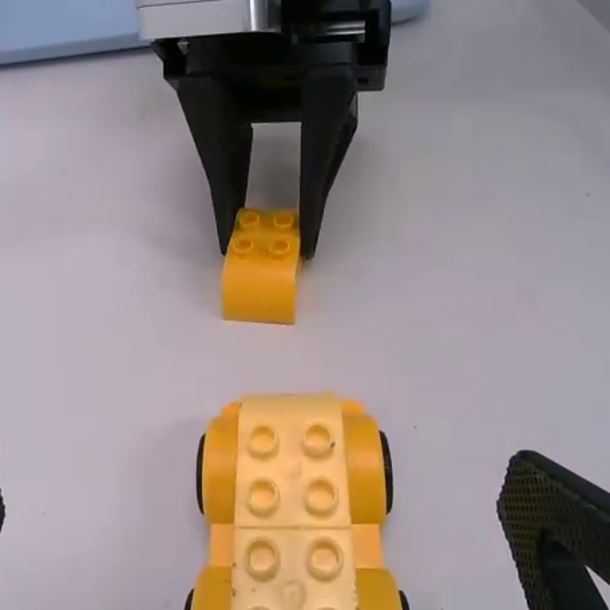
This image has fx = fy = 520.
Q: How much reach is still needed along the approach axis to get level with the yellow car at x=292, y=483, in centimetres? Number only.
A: 3.7
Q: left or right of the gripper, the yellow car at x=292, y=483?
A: right
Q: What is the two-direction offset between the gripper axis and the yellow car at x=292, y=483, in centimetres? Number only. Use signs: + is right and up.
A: [1.1, -3.9]
